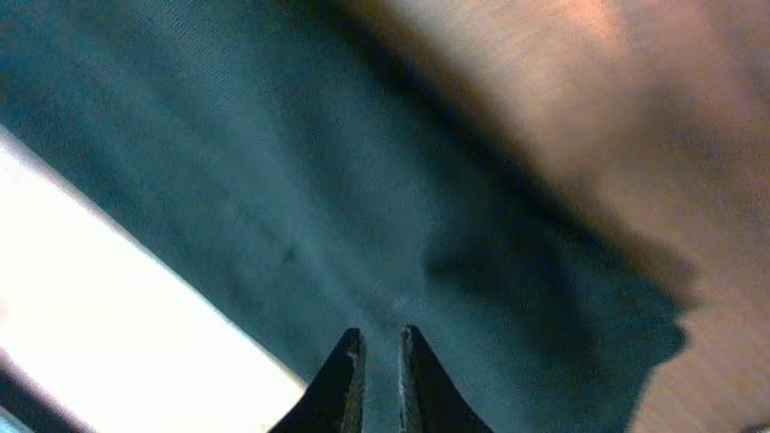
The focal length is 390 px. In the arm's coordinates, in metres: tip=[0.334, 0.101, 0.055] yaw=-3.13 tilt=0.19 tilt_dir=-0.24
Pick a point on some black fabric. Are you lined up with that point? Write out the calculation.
Black fabric: pixel (231, 120)
Going straight down, the gripper lands at: (411, 247)
Gap right in the image ≈ -0.070 m
Gap up in the image ≈ 0.046 m
Image right, in the arm's axes = (cos(yaw), sin(yaw)) = (cos(-3.13), sin(-3.13)) = (-1.000, -0.012)
Image up, in the arm's axes = (-sin(yaw), cos(yaw)) = (0.012, -1.000)
Move = gap right × image right + gap up × image up = -0.070 × (-1.000, -0.012) + 0.046 × (0.012, -1.000) = (0.071, -0.045) m
Target = tip + move = (0.334, 0.101) + (0.071, -0.045) = (0.405, 0.056) m
Length of the move = √(0.071² + (-0.045)²) = 0.084 m
Lined up (within 0.02 m)? 0.084 ≥ 0.02, so no
